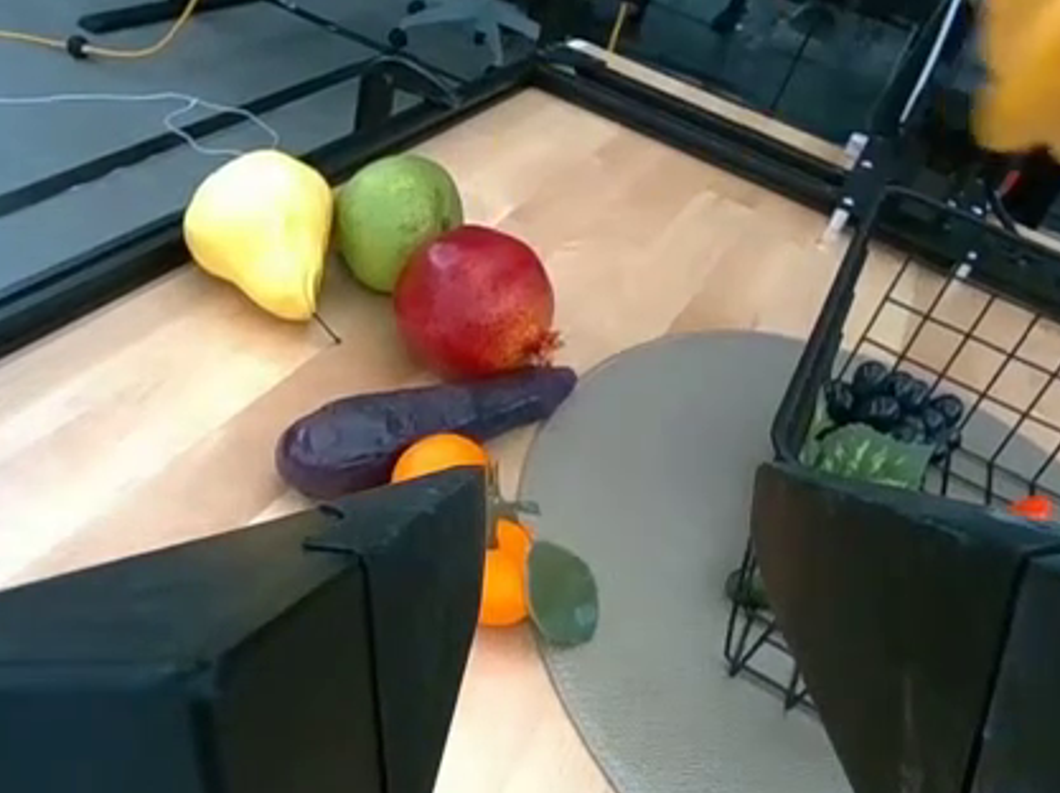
grip width for the yellow fruit at x=260, y=214	7.8cm
farther object (the yellow fruit at x=260, y=214 | the purple eggplant)	the yellow fruit
measured distance the yellow fruit at x=260, y=214 to the purple eggplant at x=344, y=443	15.1cm
